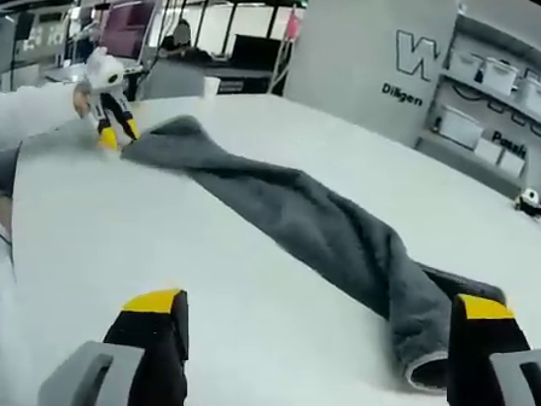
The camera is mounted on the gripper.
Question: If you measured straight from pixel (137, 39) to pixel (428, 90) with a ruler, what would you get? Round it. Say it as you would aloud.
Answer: eight feet

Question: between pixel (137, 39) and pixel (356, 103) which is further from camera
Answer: pixel (356, 103)

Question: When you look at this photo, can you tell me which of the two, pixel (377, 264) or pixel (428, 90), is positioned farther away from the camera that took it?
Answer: pixel (428, 90)

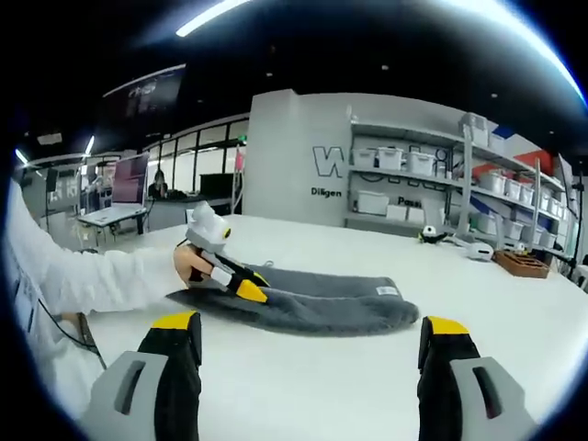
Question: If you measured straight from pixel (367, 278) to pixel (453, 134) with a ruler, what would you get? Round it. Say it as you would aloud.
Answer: ten feet

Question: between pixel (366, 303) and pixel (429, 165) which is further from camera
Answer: pixel (429, 165)

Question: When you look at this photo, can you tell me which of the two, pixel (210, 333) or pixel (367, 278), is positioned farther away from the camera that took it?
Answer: pixel (367, 278)

